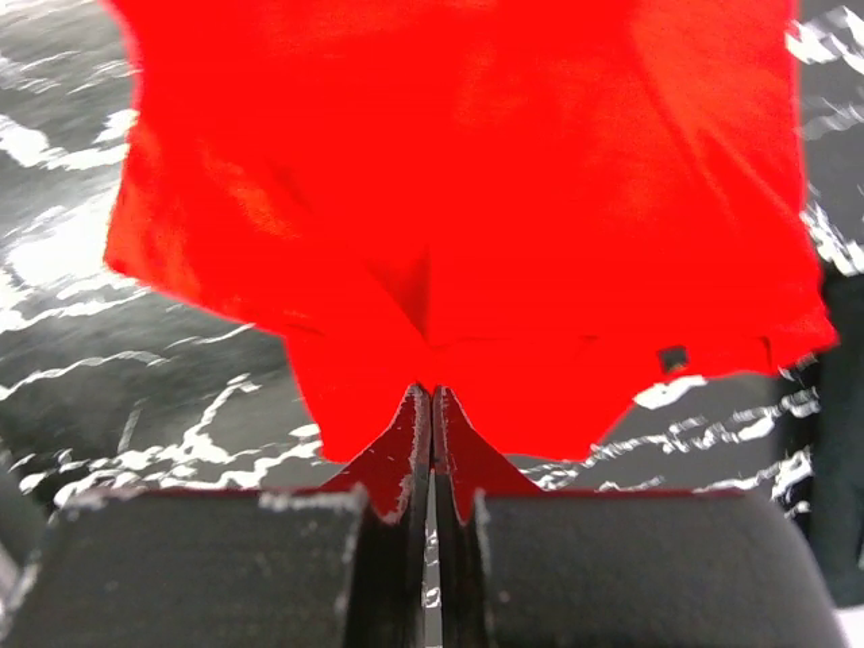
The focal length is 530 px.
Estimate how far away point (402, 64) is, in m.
0.241
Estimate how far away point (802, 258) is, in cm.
30.6
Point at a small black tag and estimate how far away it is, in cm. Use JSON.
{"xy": [672, 358], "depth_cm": 31.4}
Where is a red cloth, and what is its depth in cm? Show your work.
Position in the image: (490, 199)
Edges: (111, 230), (803, 230)
Span in pixels = 803 - 111 = 692 px
Physical span ~ 36.7 cm
Depth = focal length * physical span / span in pixels = 530 * 36.7 / 692 = 28.1 cm
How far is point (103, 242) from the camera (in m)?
0.240
